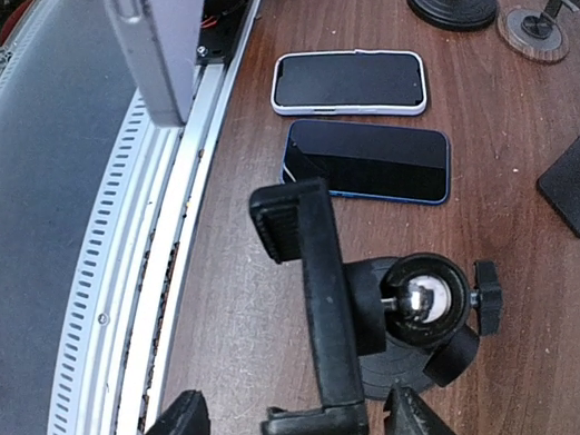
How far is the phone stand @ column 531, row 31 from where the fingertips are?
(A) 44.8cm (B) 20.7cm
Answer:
A
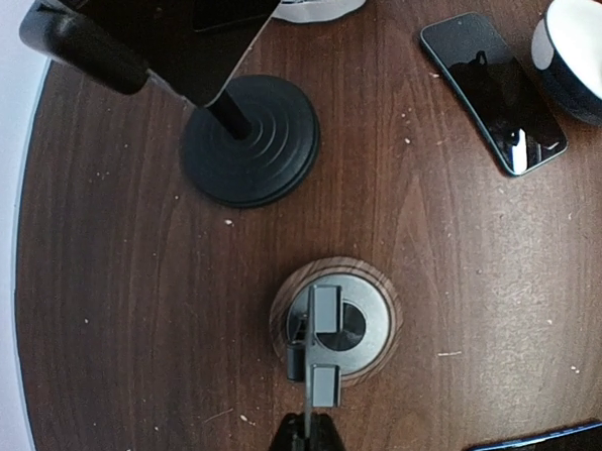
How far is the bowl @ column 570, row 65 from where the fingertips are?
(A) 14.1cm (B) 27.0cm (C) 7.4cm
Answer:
B
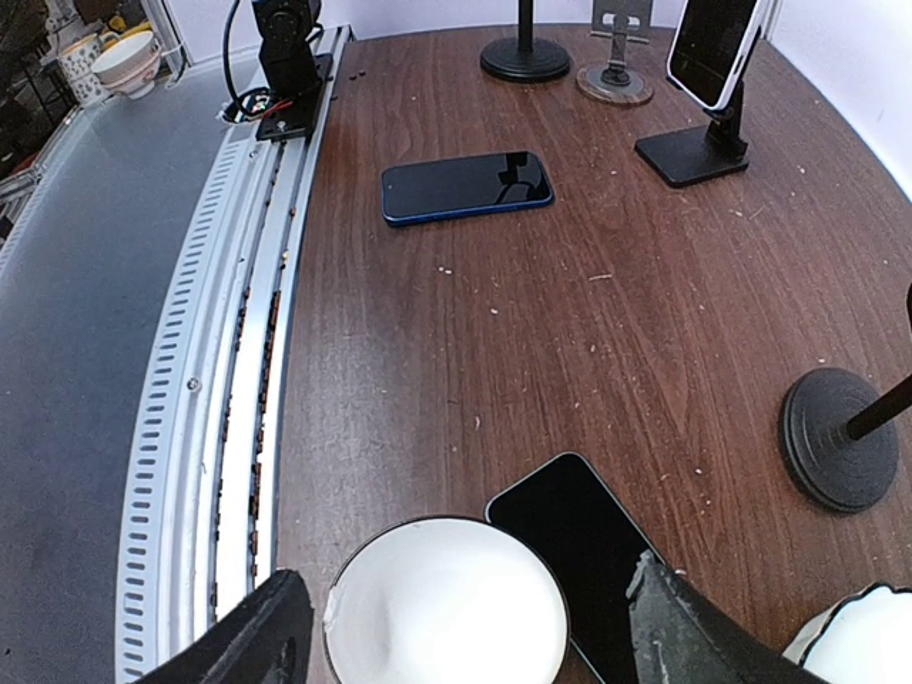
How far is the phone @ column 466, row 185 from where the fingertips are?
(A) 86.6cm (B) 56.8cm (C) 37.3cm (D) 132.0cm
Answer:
C
